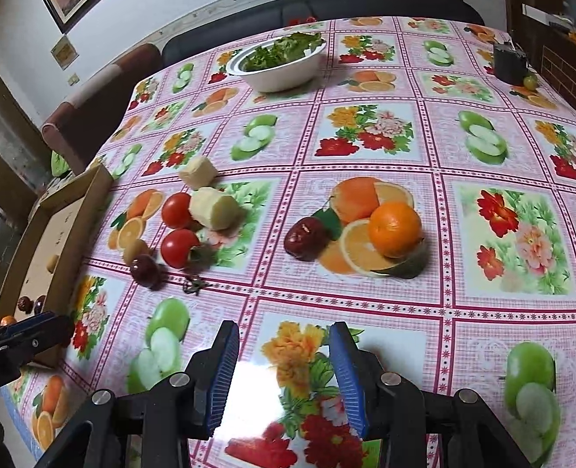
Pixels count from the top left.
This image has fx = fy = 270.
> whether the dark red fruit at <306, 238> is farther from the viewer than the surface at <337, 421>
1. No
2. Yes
2
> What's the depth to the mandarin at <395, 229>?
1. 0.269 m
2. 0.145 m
2
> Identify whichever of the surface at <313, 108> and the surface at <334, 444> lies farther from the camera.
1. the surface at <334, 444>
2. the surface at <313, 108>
2
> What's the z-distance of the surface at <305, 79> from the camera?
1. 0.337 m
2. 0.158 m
1
